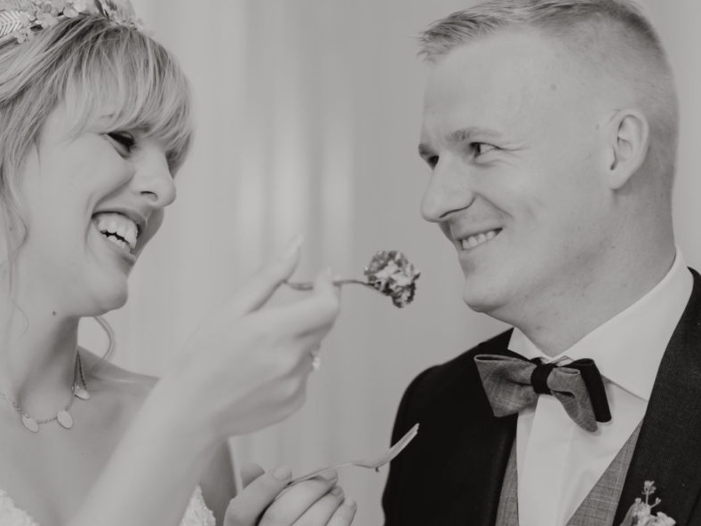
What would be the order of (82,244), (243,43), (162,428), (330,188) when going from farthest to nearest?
(330,188)
(243,43)
(82,244)
(162,428)

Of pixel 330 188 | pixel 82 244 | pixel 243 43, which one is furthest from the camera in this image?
pixel 330 188

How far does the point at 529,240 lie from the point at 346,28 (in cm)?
292

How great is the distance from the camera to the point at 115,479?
2069 millimetres

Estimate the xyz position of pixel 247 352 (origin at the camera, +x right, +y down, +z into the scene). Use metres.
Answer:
(-0.14, 0.12, 2.10)

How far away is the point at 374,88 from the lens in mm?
5725

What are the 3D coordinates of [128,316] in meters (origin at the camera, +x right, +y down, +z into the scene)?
(-0.55, 0.13, 3.97)

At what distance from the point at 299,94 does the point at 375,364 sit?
1.14 metres

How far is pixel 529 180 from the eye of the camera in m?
2.74

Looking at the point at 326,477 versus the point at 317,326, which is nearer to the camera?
the point at 317,326

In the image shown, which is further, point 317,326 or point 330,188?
point 330,188

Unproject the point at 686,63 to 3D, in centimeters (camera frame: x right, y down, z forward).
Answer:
(128, -76, 597)

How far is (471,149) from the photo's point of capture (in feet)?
9.25

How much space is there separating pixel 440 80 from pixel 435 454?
681 mm

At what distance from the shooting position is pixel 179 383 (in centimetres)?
210

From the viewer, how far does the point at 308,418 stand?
4.89m

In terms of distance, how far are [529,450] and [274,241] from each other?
2140mm

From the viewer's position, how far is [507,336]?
3017mm

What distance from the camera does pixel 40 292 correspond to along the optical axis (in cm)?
254

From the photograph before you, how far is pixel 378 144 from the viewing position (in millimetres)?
5751

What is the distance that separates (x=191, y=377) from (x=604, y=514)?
802mm

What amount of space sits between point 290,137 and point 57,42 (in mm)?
2370

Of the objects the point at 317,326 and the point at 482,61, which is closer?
the point at 317,326
